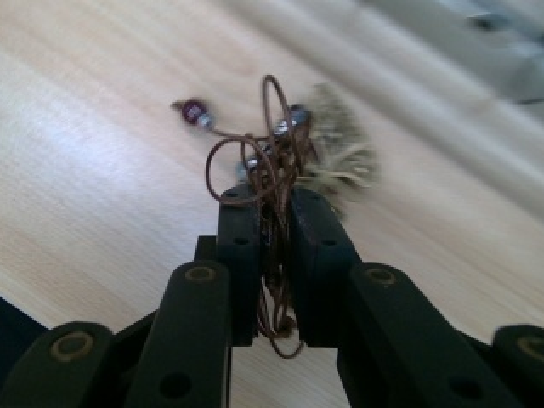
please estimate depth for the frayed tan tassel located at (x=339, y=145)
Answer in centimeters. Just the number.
13.7

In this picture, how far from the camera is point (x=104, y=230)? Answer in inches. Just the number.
5.7

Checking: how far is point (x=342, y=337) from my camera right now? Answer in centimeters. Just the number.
7.6

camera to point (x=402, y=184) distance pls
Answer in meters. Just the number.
0.139

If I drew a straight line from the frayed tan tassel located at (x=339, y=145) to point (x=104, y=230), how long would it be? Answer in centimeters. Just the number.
9.8

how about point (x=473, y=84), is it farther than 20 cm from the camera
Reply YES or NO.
NO

